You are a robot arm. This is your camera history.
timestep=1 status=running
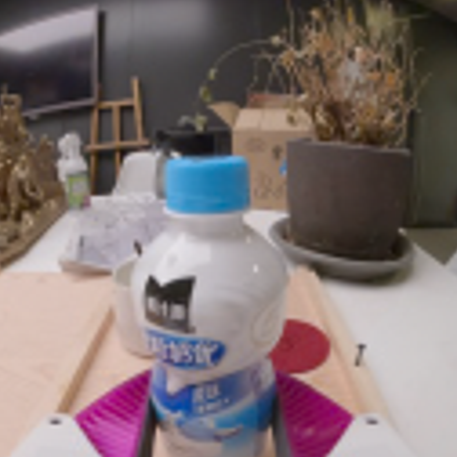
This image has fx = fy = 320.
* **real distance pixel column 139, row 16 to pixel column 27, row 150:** 206.2 cm
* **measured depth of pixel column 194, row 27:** 217.7 cm
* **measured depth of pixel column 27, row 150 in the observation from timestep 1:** 71.8 cm
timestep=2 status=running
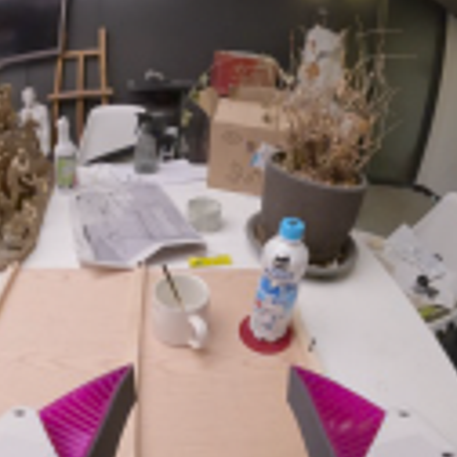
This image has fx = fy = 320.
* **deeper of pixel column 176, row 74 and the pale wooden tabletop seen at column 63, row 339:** Pixel column 176, row 74
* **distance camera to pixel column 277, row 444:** 33.6 cm
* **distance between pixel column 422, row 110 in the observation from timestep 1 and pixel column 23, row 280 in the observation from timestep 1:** 367.9 cm
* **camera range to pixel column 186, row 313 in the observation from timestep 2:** 42.5 cm
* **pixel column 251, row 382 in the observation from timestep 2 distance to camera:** 41.9 cm
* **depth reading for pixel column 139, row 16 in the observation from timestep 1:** 208.5 cm
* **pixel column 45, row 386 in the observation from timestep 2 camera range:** 35.3 cm
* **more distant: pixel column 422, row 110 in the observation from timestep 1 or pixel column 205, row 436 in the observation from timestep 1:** Pixel column 422, row 110 in the observation from timestep 1
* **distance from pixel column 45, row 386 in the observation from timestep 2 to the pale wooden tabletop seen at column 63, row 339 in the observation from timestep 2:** 9.3 cm
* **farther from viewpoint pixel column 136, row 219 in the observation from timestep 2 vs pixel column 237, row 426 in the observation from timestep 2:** Pixel column 136, row 219 in the observation from timestep 2
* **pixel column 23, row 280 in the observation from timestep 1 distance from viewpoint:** 44.3 cm
